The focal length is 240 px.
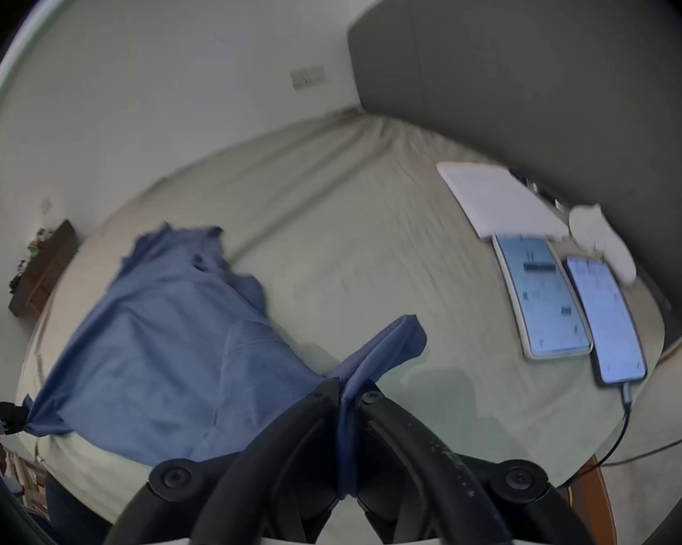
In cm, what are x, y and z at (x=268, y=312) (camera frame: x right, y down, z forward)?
(-7.8, 4.3, 24.2)

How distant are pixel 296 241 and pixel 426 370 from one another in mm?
231

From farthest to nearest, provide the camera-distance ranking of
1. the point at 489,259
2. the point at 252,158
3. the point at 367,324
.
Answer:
the point at 252,158
the point at 489,259
the point at 367,324

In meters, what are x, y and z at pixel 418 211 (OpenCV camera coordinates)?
(0.107, -0.086, 0.312)

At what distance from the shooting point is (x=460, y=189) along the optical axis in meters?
0.33

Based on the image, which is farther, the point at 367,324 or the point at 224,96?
the point at 224,96

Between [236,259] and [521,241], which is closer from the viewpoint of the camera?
[521,241]

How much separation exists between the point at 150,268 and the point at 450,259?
1.635 feet

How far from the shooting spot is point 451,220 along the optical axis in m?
0.28

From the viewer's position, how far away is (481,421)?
0.13 meters

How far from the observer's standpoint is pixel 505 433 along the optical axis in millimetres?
116

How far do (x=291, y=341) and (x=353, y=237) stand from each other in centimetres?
15.3

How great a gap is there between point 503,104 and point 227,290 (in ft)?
1.75

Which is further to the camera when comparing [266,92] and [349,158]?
[266,92]

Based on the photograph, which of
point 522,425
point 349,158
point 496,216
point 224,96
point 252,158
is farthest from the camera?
point 224,96

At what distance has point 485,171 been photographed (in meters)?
0.36

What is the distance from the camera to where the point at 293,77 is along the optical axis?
3.172 feet

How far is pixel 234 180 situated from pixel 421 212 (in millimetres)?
535

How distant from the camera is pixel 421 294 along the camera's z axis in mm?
218

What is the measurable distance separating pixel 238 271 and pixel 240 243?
0.07 m

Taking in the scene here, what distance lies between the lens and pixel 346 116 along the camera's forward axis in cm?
97.9

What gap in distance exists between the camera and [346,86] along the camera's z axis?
1051mm

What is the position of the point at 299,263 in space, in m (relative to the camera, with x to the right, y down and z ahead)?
(-0.050, -0.011, 0.285)
